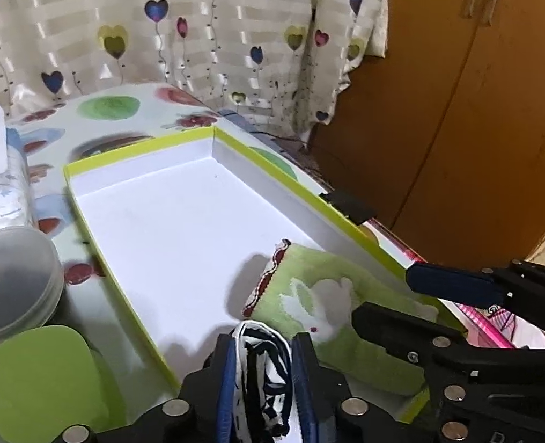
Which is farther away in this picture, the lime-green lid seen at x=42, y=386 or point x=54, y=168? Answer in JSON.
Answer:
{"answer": "point x=54, y=168"}
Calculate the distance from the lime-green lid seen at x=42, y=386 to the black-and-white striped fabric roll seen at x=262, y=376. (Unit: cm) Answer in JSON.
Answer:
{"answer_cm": 9.1}
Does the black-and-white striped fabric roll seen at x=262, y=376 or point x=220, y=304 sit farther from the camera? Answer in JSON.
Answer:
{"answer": "point x=220, y=304"}
